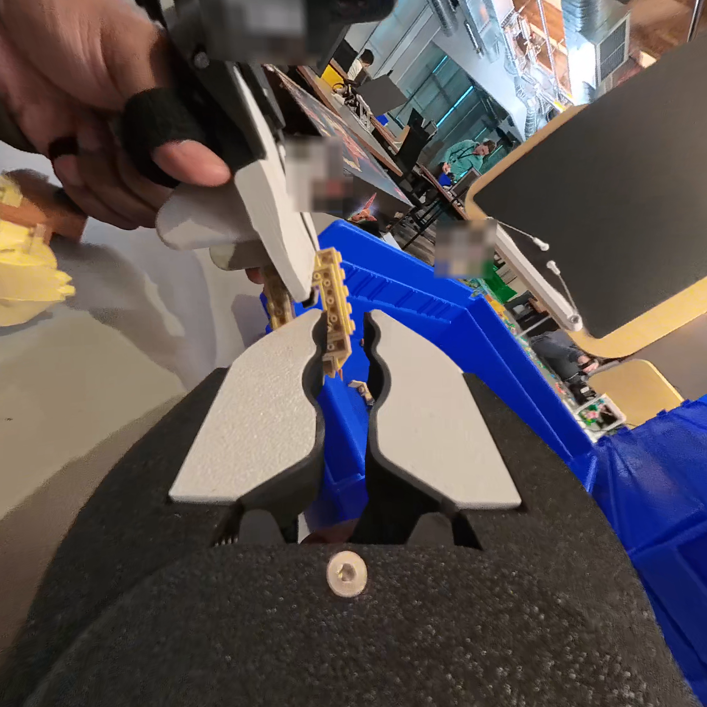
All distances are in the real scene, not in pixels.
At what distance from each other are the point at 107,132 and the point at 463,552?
212mm

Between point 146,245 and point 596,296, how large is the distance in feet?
1.788

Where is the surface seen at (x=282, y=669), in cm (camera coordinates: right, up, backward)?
(-0.9, -3.8, -4.3)

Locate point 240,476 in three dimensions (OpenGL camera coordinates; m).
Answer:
(-0.022, -0.024, -0.068)

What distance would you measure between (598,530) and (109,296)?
0.752ft

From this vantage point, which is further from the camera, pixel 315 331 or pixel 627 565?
pixel 315 331

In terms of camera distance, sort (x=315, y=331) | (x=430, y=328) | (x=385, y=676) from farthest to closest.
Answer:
1. (x=430, y=328)
2. (x=315, y=331)
3. (x=385, y=676)

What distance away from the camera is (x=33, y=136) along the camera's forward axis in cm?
15.5

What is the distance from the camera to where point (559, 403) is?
375mm

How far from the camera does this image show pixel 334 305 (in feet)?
0.501

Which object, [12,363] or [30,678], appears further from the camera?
[12,363]

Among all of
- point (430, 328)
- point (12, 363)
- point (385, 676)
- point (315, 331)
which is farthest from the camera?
point (430, 328)

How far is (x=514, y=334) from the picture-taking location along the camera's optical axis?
191.7cm

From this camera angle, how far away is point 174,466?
0.069m

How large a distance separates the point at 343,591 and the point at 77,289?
205 mm

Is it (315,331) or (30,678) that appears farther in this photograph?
(315,331)

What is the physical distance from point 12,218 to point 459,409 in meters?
0.206

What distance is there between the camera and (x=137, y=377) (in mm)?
175

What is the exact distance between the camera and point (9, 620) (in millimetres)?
106

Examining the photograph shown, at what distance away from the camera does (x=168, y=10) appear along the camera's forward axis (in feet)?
0.387

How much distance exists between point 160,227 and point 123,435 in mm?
95

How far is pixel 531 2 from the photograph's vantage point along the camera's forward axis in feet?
14.634

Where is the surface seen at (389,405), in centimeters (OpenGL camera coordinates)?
(0.9, -1.2, -8.5)
